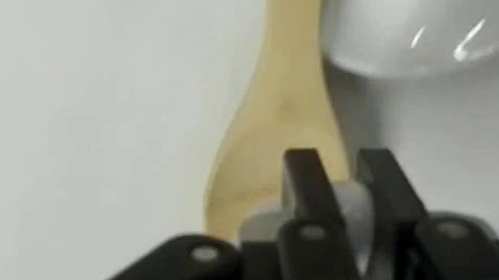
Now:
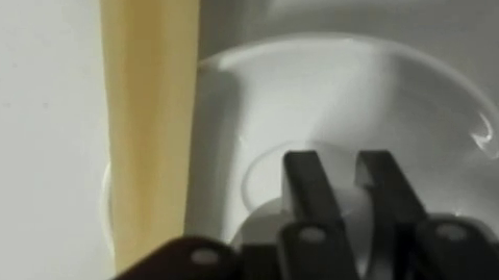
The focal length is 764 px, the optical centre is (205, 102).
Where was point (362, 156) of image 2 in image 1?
on the gripper
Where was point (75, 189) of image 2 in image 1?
out of view
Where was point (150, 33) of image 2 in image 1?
out of view
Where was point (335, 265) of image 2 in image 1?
on the gripper
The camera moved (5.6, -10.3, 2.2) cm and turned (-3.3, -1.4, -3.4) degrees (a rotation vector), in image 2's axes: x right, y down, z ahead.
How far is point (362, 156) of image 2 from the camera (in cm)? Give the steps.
In image 1: it moves with the camera, so can't triangulate
Depth by eye ≈ 16.3 cm
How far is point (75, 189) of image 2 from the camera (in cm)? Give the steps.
In image 1: out of view, so can't triangulate
Depth by eye ≈ 24.6 cm
